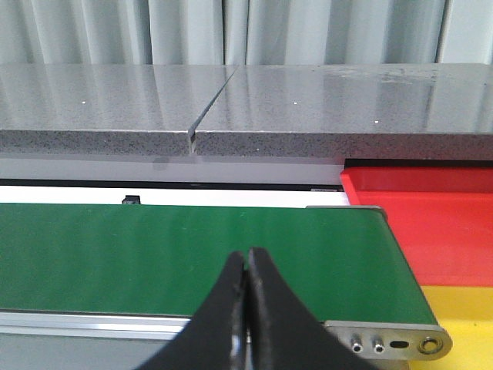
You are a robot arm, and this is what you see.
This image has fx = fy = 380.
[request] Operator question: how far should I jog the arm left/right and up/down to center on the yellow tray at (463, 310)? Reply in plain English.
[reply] Pointing the fingers straight at the yellow tray calls for a shift of 19.1 cm to the right and 16.0 cm down.
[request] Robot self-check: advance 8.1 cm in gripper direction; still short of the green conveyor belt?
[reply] Yes.
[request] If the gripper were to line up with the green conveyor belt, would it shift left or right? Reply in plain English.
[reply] Relative to the gripper, the green conveyor belt is on the left.
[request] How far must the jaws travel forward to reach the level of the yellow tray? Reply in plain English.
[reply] In the gripper's forward direction, the gap from the tips to the yellow tray measures 18.0 cm.
